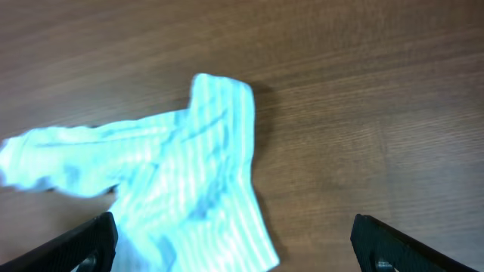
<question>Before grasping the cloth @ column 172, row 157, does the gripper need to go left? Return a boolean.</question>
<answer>True</answer>
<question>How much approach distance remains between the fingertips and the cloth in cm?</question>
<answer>About 13.6 cm</answer>
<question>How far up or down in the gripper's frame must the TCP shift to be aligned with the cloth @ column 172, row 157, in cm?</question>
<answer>4.8 cm down</answer>
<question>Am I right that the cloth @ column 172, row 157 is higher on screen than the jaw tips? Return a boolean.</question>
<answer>True</answer>
